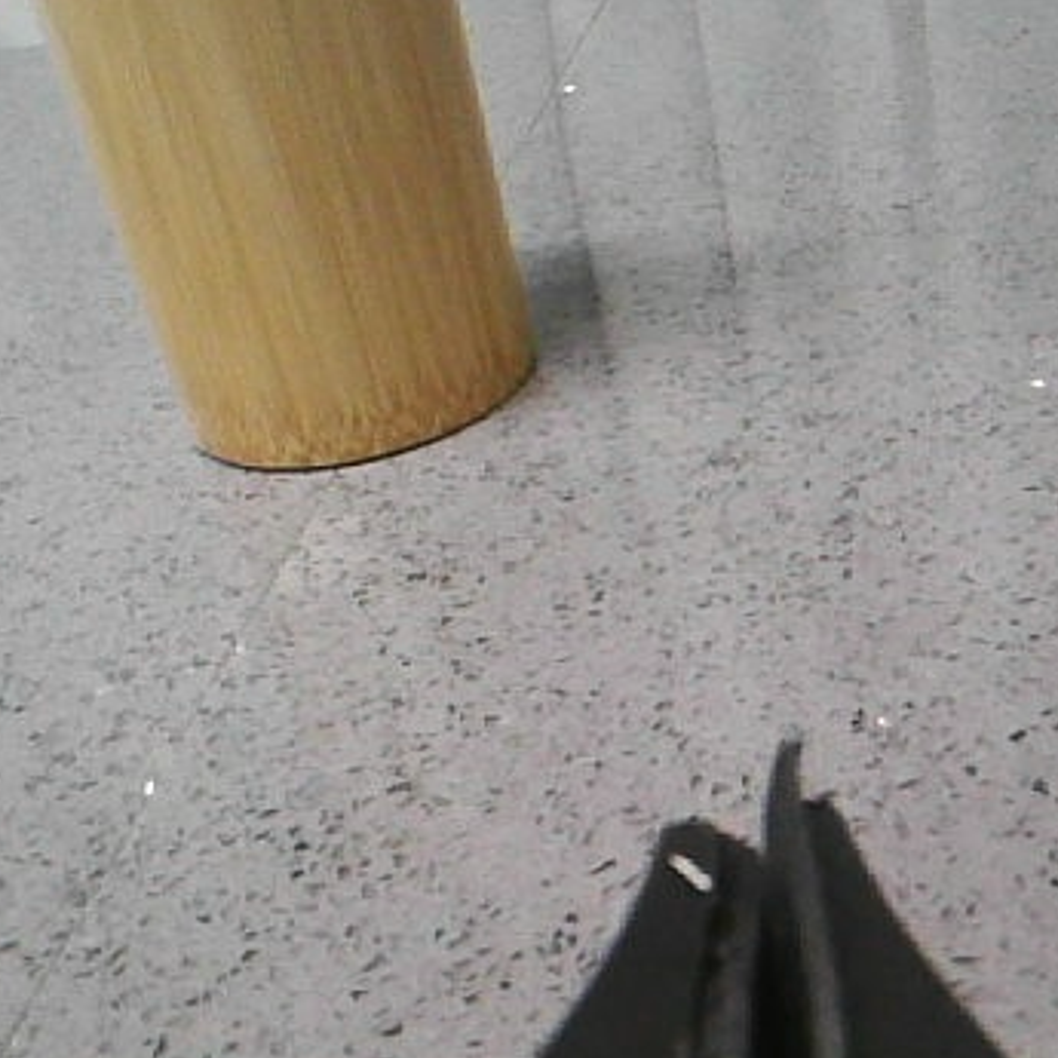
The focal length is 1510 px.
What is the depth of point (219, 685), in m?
0.261
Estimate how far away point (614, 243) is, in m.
0.415
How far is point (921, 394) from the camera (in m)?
0.313
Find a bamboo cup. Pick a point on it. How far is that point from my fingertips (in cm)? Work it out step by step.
Where the fingertips would meet: pixel (765, 934), depth ≈ 11.7 cm
Bamboo cup: pixel (280, 130), depth ≈ 28.7 cm
Ahead = object depth - fingertip depth = 28.7 - 11.7 = 17.0 cm
Right of the fingertips ≈ -8.7 cm
Down from the fingertips ≈ -10.6 cm
Total distance = sqrt(ahead^2 + right^2 + down^2) = sqrt(17.0^2 + (-8.7)^2 + (-10.6)^2) = 21.8 cm
